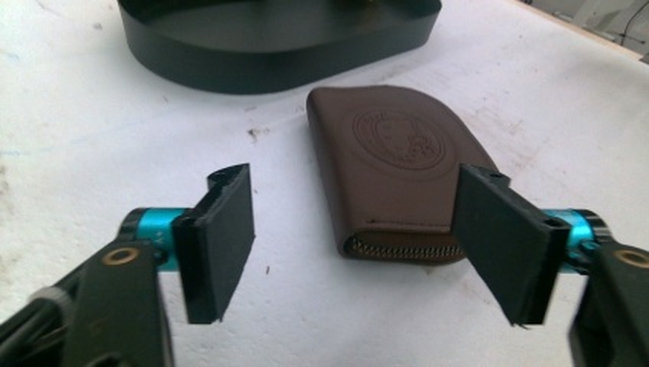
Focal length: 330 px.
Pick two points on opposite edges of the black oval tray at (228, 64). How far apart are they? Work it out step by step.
True size ≈ 23.3 cm
Opposite edges: (129, 46), (417, 46)
Size in the image = 417 - 129 = 288 px
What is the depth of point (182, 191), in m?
0.157
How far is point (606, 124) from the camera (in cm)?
28.2
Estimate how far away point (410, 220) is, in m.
0.136
